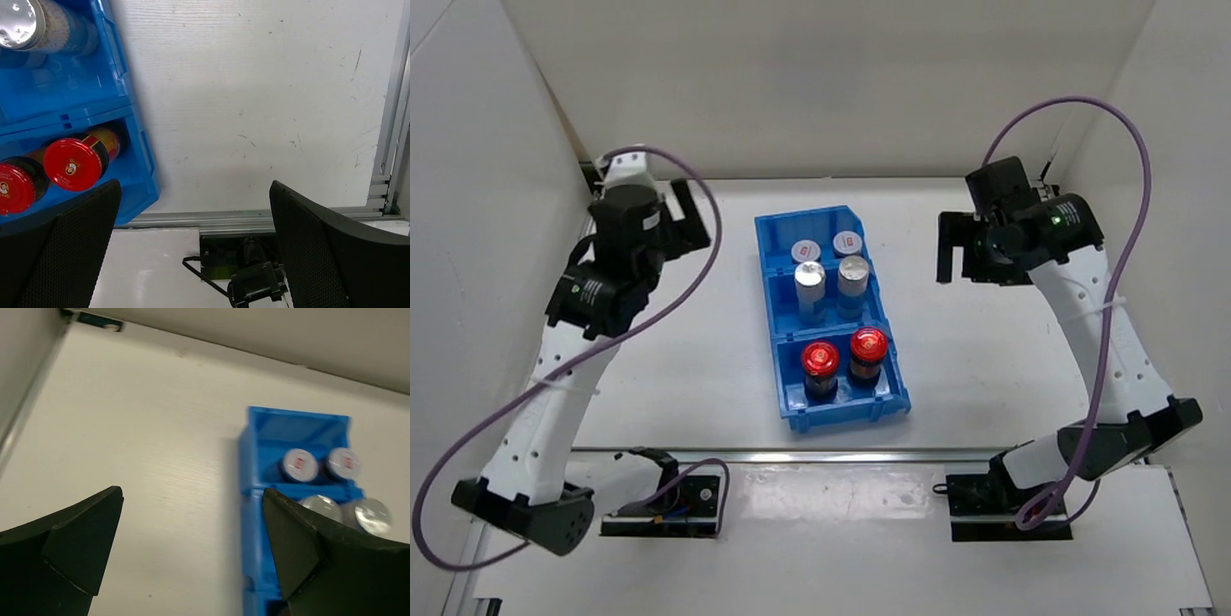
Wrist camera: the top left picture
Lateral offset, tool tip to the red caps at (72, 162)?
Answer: 14.9 cm to the left
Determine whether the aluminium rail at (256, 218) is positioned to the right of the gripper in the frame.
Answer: yes
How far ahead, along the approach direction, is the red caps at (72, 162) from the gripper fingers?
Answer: around 9.6 cm
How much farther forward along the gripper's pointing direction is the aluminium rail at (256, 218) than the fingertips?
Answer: around 13.1 cm
